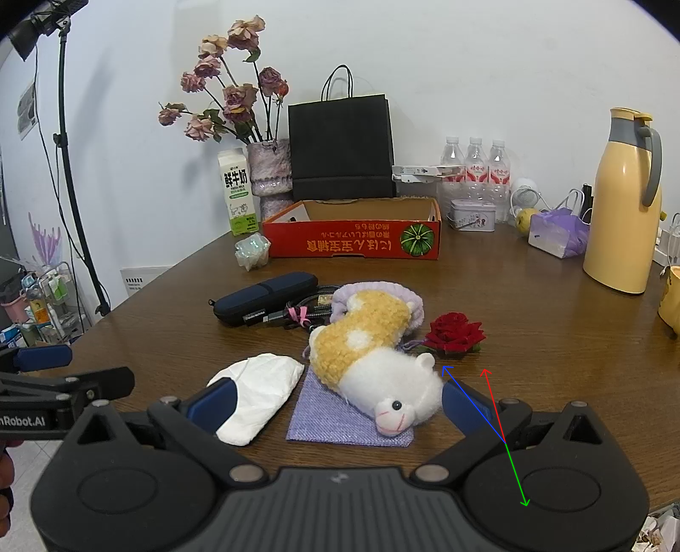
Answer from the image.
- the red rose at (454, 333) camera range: 0.29 m.
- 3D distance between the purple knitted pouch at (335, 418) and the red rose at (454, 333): 0.14 m.
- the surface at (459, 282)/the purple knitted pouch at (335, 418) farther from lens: The surface at (459, 282).
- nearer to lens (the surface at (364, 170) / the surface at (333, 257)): The surface at (333, 257).
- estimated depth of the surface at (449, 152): 0.71 m.
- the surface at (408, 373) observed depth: 0.22 m.
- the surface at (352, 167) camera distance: 0.70 m.
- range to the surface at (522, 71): 0.55 m.
